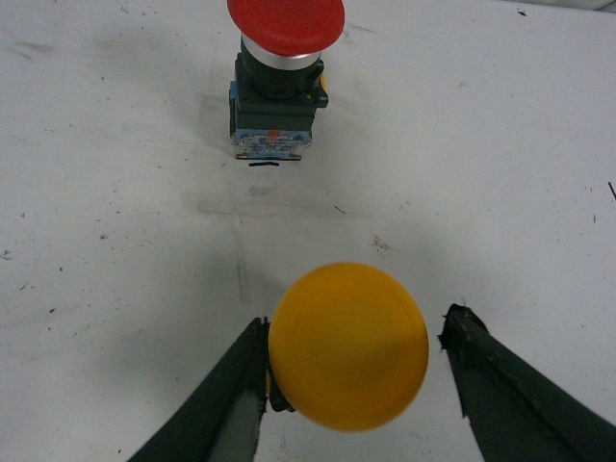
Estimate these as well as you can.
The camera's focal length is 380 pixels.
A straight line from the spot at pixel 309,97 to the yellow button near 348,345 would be 10.6cm long.
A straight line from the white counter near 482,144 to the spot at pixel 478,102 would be 3.1cm long.
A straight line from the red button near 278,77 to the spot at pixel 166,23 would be 11.0cm long.
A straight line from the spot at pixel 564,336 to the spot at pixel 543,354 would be 1.7cm long.
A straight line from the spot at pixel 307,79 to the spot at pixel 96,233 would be 10.7cm long.
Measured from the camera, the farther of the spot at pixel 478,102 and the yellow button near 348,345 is the spot at pixel 478,102.
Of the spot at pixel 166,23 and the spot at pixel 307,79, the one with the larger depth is the spot at pixel 166,23.
